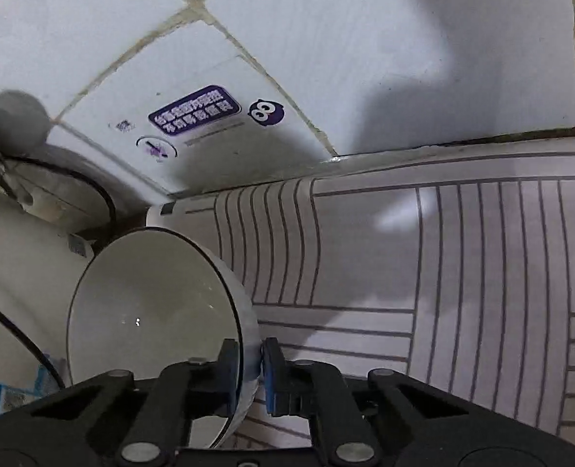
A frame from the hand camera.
Query: I'd like the distance from the camera to point (49, 95).
Result: 192 mm
Query: Between point (4, 217) and point (439, 188), what's closest to the camera?
Result: point (439, 188)
Query: Can you tell how far point (354, 76) is from the camera?
Result: 164 mm
Query: Need depth of point (54, 363) from the camera.
Result: 228 mm
Query: Now find how far point (439, 188) is from point (354, 76).
Result: 68 mm
Query: How far does point (49, 95) sit from point (400, 227)?
Result: 230 mm
Query: the camera and point (400, 227) more than 200 mm apart?
Result: no
